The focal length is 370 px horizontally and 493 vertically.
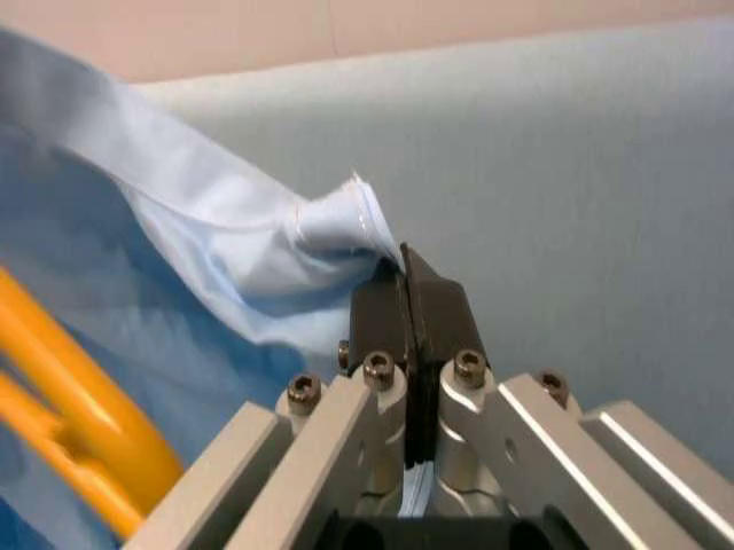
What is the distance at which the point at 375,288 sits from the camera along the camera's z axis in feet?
0.407

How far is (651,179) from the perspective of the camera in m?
0.358

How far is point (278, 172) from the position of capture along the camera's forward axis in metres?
0.555

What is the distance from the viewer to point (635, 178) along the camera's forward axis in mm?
364

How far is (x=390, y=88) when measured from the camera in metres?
0.463

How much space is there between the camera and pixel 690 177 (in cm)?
34.3

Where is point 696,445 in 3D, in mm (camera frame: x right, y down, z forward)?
(384, 145, 424)

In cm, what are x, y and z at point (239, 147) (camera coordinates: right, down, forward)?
(-19.1, -15.0, 57.2)

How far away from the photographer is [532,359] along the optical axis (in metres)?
0.483

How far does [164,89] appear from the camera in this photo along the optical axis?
26.14 inches

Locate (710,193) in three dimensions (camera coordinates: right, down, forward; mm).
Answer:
(320, -58, 339)

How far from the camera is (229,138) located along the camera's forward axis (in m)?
0.580
